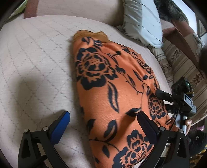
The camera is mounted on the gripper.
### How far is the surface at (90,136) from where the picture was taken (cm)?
Approximately 8.8 centimeters.

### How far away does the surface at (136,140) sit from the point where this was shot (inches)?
3.6 inches, roughly.

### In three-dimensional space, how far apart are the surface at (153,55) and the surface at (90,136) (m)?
The distance is about 0.563 meters.

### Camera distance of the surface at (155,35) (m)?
Roughly 0.297 meters.

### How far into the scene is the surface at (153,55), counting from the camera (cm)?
Depth: 42.3 centimeters.

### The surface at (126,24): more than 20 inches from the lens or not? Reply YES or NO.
NO

